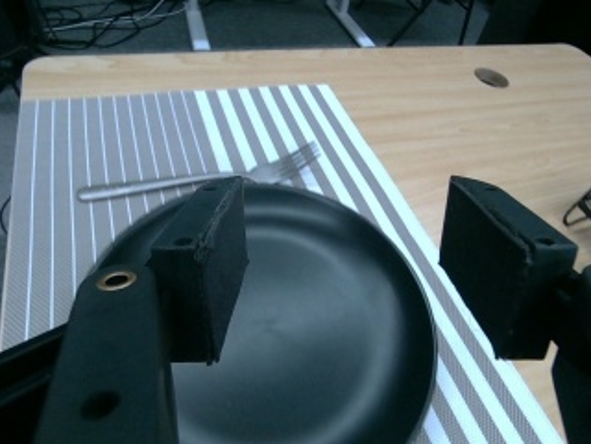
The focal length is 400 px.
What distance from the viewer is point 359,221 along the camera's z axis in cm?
29.8

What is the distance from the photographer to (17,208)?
301mm

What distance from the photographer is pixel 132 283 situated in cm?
7.1

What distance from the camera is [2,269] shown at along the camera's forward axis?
3.220ft

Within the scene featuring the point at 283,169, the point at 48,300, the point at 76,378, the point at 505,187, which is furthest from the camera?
the point at 505,187

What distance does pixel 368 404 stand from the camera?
0.231m

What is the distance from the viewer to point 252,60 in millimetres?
475

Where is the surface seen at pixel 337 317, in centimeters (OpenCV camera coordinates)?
(2.8, 6.4, 26.7)

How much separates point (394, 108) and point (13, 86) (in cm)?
149.2

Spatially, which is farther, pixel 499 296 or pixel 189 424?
pixel 189 424

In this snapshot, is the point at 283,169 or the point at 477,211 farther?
the point at 283,169

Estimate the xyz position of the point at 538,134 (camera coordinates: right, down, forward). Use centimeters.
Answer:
(29.1, -10.5, 46.0)

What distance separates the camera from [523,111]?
0.487 metres

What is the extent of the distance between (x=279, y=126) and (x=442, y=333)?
24.5 centimetres

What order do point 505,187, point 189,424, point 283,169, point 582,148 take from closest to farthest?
point 189,424 < point 283,169 < point 505,187 < point 582,148

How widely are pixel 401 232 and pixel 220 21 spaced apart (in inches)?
74.47

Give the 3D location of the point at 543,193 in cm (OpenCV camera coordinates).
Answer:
(25.3, -2.9, 39.0)

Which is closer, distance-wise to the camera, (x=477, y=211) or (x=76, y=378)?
(x=76, y=378)

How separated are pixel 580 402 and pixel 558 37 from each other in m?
1.686

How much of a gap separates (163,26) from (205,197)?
198.6 centimetres

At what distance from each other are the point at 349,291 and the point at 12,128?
1.417 metres

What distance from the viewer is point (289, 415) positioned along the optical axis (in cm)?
22.5

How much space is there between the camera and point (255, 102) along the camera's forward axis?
42.1 cm
